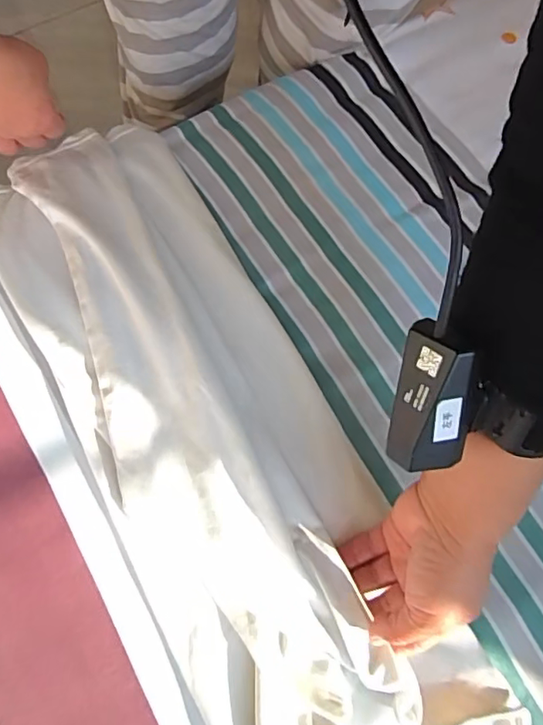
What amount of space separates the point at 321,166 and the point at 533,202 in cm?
31.2

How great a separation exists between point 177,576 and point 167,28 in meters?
0.516

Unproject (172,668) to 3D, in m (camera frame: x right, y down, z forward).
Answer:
(-0.070, 0.208, 0.393)

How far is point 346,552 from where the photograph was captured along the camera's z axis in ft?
1.337

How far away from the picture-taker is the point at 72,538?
0.408 meters

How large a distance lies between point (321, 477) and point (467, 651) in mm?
154

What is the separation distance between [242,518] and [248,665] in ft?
0.324

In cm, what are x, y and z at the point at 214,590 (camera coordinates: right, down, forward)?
(-4.2, 15.8, 39.8)

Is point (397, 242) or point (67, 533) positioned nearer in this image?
point (67, 533)

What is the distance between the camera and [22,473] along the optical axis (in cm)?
41.3

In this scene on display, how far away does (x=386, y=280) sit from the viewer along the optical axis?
1.570 ft

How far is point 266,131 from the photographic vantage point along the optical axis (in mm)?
511

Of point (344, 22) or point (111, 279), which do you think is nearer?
point (111, 279)

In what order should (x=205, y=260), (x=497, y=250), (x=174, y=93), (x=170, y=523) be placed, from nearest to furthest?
(x=497, y=250)
(x=170, y=523)
(x=205, y=260)
(x=174, y=93)

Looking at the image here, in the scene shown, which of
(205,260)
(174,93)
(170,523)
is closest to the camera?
(170,523)

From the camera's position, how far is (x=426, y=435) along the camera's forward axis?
0.262 m

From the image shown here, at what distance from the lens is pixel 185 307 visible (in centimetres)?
43.0

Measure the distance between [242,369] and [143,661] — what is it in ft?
0.707

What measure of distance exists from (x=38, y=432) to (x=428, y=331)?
1.029 ft

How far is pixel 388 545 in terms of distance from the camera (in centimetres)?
39.6

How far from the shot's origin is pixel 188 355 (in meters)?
0.415

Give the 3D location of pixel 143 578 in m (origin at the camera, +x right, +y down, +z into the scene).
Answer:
(-0.094, 0.152, 0.400)

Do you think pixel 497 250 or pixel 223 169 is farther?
pixel 223 169
